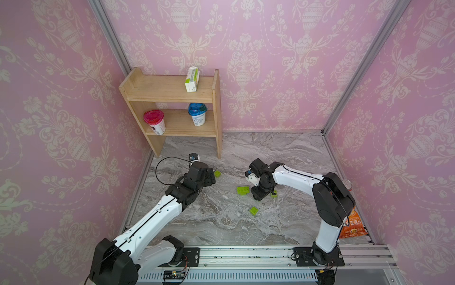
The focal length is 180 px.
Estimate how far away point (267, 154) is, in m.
1.109
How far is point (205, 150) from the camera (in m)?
1.126
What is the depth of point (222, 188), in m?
0.963
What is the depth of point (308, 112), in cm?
114.8
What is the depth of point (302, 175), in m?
0.571
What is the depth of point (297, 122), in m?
1.216
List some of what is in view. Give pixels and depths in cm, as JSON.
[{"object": "green lego brick", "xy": [254, 210], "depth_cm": 86.8}, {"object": "wooden shelf unit", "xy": [161, 112], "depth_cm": 87.5}, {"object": "blue lid cup", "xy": [197, 113], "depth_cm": 88.1}, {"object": "pink lid cup", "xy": [159, 128], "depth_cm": 87.0}, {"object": "aluminium base rail", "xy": [234, 264], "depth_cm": 74.7}]
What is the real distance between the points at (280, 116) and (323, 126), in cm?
33.3
